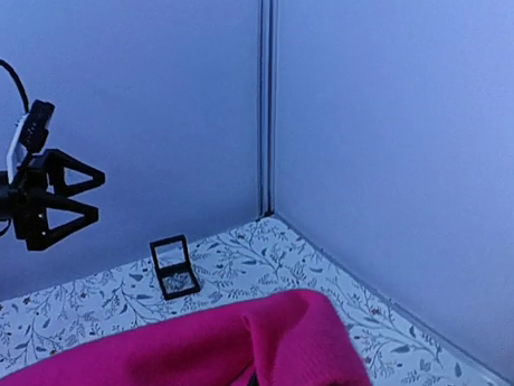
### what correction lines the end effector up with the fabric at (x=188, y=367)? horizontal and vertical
3.5 cm left, 1.3 cm down

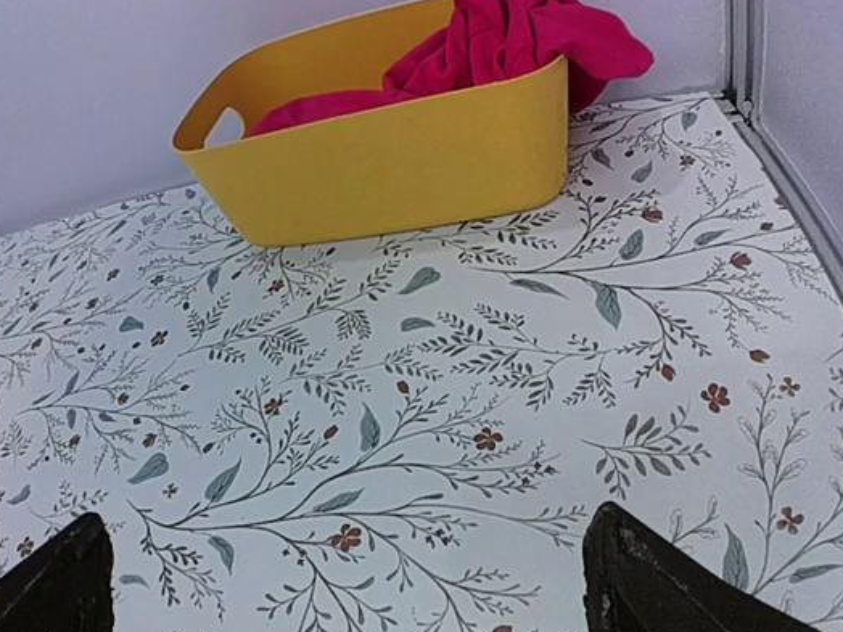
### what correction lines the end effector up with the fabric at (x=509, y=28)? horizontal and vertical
10.9 cm right, 9.0 cm up

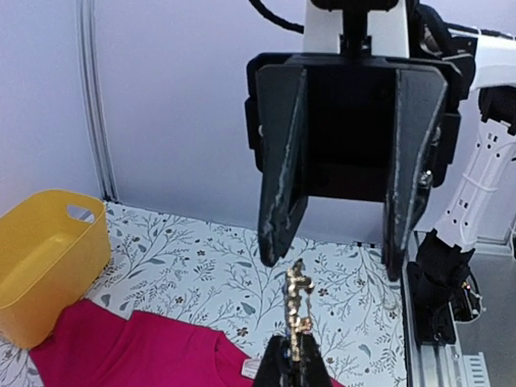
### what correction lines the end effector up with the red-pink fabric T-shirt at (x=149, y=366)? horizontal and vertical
20.3 cm left, 34.0 cm down

